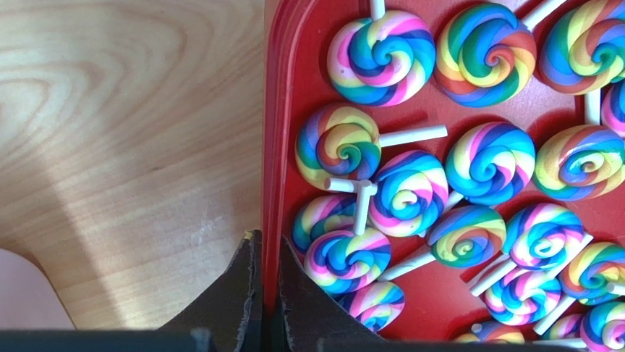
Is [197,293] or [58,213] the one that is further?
[197,293]

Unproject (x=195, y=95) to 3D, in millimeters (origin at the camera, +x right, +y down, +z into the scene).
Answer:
(-42, -29, 165)

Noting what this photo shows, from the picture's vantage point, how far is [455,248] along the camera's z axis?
0.160 meters

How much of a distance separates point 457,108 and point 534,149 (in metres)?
0.028

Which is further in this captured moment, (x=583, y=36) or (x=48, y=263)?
(x=48, y=263)

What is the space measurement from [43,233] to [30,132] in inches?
1.58

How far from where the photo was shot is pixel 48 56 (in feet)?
0.492

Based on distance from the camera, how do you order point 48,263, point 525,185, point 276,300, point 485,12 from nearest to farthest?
1. point 276,300
2. point 485,12
3. point 525,185
4. point 48,263

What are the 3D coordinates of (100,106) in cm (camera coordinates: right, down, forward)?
(-7.4, -2.5, 15.9)

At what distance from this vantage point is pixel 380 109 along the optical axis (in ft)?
0.471

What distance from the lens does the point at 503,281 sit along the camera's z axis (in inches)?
6.73

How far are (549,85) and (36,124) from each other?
0.549ft

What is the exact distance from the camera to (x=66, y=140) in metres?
0.161

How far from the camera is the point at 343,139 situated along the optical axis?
14.0 centimetres

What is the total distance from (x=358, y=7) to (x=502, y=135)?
58 millimetres

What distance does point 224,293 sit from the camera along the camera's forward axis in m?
0.094

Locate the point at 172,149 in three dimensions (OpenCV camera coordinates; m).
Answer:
(-0.052, -0.010, 0.170)

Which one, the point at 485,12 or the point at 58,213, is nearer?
the point at 485,12

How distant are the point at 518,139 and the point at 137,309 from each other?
0.518ft

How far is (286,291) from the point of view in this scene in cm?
9.5

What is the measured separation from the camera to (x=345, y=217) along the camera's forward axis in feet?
0.497

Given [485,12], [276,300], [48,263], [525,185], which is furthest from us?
[48,263]

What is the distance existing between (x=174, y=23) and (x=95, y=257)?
9.5 centimetres
